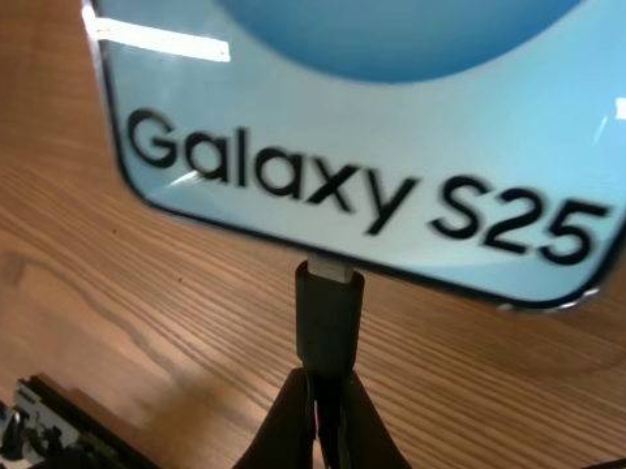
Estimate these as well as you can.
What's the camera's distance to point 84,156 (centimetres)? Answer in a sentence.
The range from the camera to point 84,156 is 47.1 centimetres.
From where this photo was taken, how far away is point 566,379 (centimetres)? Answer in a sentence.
Point 566,379 is at a depth of 27.2 centimetres.
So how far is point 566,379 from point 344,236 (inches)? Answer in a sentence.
Point 566,379 and point 344,236 are 11.3 inches apart.
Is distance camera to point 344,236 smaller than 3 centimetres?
No.
